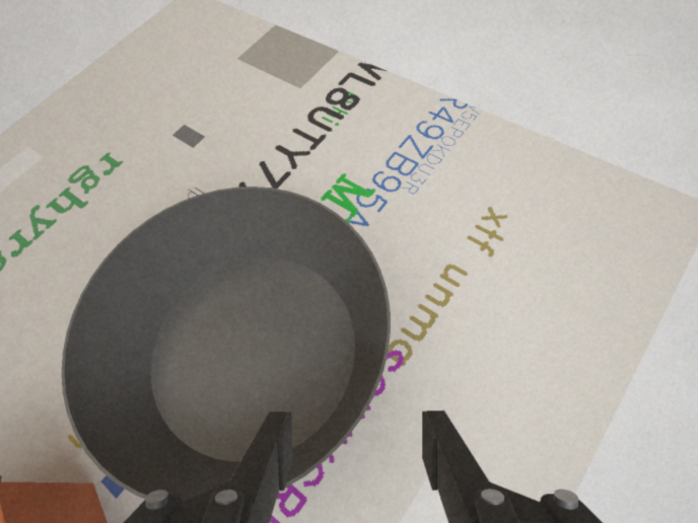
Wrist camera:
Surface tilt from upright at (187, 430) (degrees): 90°
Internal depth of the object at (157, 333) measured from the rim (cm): 4 centimetres
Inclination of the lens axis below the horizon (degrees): 62°
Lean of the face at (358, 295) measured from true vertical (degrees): 23°
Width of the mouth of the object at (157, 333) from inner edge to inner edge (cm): 14 centimetres
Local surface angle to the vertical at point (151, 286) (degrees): 23°
